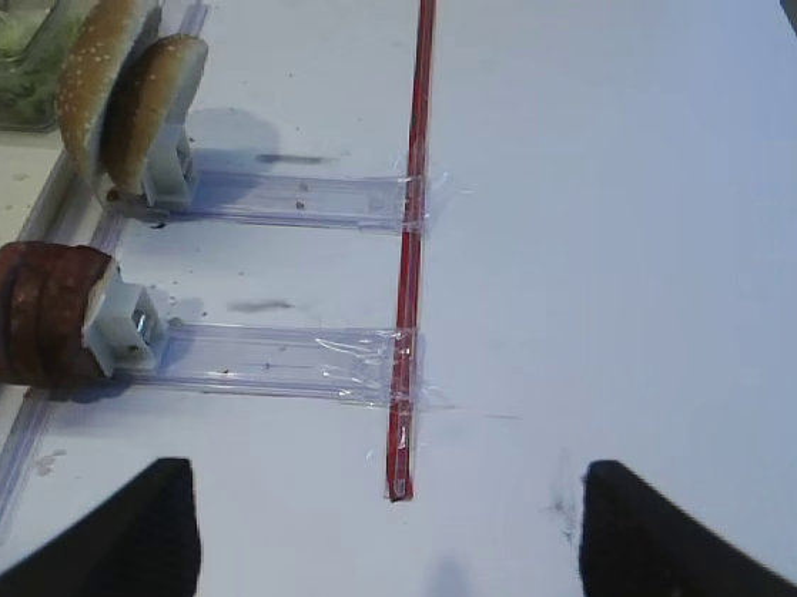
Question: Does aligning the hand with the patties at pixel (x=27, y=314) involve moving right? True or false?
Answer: false

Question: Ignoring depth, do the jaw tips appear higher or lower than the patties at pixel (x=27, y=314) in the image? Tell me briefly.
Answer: In the image, the jaw tips appear lower than the patties at pixel (x=27, y=314).

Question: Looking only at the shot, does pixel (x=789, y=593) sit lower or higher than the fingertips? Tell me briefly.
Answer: In the shot, pixel (x=789, y=593) appears lower than the fingertips.

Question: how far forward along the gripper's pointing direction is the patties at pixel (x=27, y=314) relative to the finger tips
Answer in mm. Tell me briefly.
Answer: I'd say 163 mm.

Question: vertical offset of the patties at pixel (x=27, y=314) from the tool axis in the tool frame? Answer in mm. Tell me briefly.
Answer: You'd move 26 mm down.

